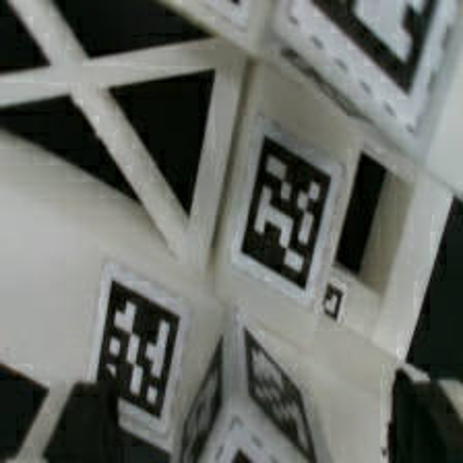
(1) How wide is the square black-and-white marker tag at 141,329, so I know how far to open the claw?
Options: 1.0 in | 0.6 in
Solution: 1.0 in
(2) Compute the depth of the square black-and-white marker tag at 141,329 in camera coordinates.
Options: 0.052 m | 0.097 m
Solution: 0.097 m
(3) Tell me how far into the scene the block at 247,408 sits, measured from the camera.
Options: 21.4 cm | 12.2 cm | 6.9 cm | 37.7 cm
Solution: 6.9 cm
